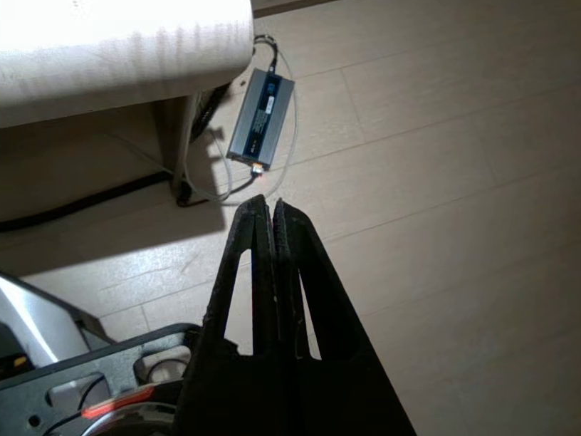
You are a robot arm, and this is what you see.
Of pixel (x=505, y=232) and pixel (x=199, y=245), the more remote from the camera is pixel (x=505, y=232).
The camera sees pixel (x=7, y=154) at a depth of 96.9 centimeters.
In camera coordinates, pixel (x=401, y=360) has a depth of 118.0 centimeters.
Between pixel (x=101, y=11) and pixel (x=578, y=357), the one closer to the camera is pixel (x=101, y=11).
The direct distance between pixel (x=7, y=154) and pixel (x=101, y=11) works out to 85.9 centimeters.
